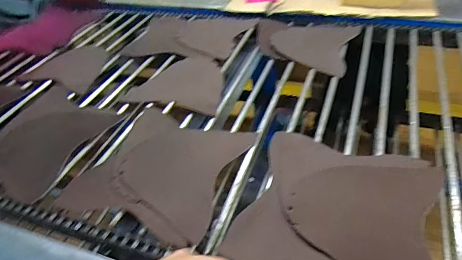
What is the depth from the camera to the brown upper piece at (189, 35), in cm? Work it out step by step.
Opposite edges: (120, 52), (257, 20)
Real size across the view ~ 43.3 cm
Size in the image = sqrt((257 - 120)**2 + (52 - 20)**2) = 141 px
Focal length ~ 340 px
Distance from the camera = focal length * real size / size in the image = 340 * 43.3 / 141 = 104.4 cm
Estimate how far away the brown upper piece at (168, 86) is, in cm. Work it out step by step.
Opposite edges: (120, 98), (215, 113)
Real size across the view ~ 24.7 cm
Size in the image = sqrt((215 - 120)**2 + (113 - 98)**2) = 96 px
Distance from the camera = focal length * real size / size in the image = 340 * 24.7 / 96 = 87.5 cm
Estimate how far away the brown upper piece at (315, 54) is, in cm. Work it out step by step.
Opposite edges: (272, 34), (359, 34)
Real size across the view ~ 24.3 cm
Size in the image = 359 - 272 = 87 px
Distance from the camera = focal length * real size / size in the image = 340 * 24.3 / 87 = 95.0 cm
